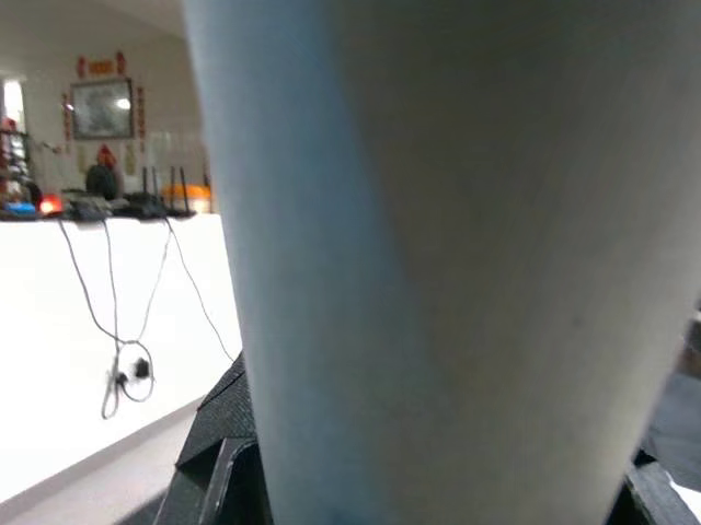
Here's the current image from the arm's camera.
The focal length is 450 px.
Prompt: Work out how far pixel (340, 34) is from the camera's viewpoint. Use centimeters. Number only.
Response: 3.8

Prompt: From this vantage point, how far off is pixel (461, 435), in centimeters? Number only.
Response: 5.1

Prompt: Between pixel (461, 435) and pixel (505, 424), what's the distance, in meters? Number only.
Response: 0.005

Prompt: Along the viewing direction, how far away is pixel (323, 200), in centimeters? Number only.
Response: 4.4

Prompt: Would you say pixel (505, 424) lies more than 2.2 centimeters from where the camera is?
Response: yes

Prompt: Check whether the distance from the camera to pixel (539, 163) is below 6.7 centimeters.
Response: yes

